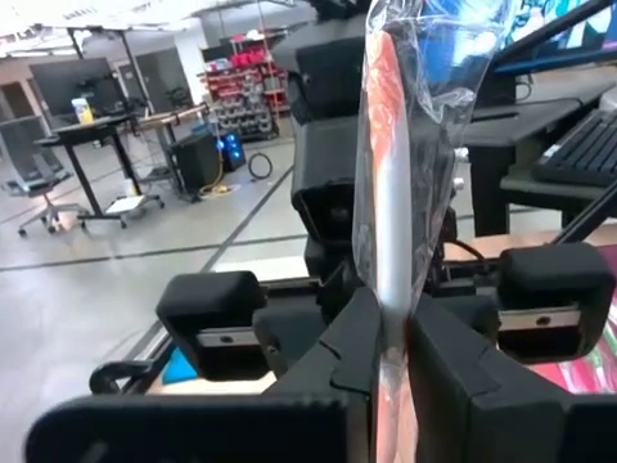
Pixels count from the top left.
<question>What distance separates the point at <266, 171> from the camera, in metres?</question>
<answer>~4.688m</answer>
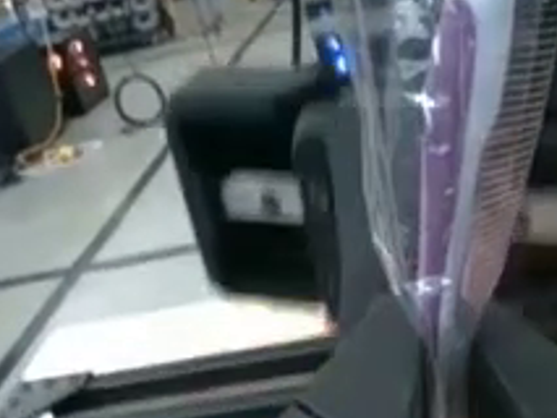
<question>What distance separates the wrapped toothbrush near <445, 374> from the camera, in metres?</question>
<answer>~0.100m</answer>
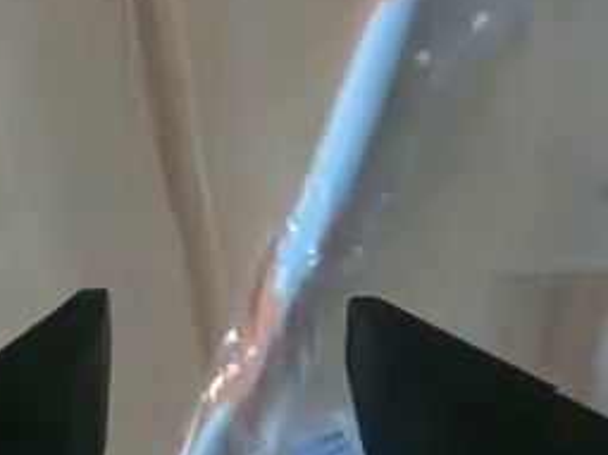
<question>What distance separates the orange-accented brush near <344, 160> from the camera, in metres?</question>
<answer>~0.149m</answer>
